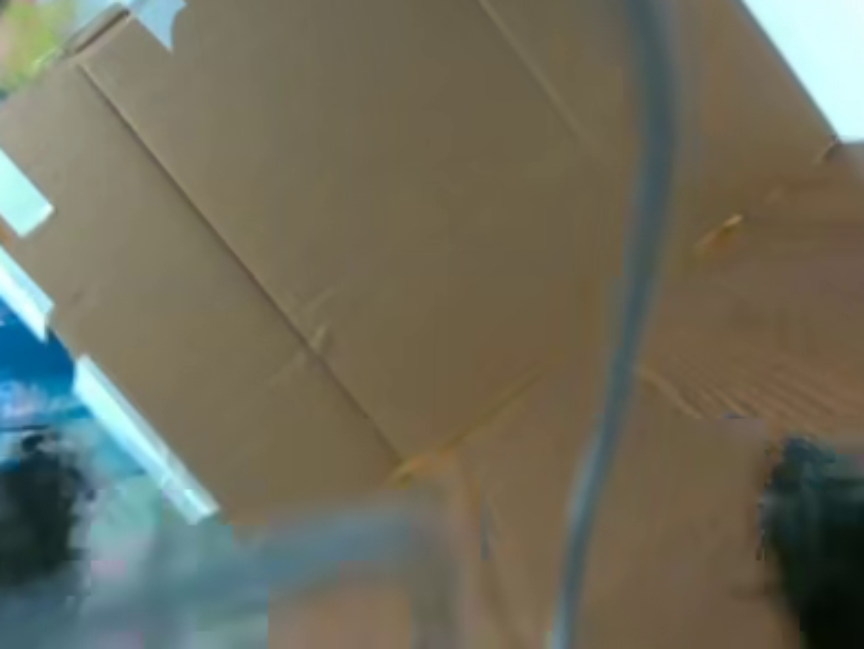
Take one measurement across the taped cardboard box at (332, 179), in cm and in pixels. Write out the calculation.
Actual span ≈ 69.2 cm
Edge pixels: (64, 338), (602, 21)
Span in the image = √((602 − 64)² + (338 − 21)²) = 624 px
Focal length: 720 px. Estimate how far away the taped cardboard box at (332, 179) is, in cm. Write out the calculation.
Distance from the camera = focal length × actual span ÷ span in the image = 720 × 69.2 ÷ 624 = 79.8 cm
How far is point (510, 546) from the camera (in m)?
0.549
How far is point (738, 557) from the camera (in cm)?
39.0
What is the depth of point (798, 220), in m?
0.693
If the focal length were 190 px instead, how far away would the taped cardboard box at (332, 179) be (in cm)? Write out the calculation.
Distance from the camera = focal length × actual span ÷ span in the image = 190 × 69.2 ÷ 624 = 21.1 cm
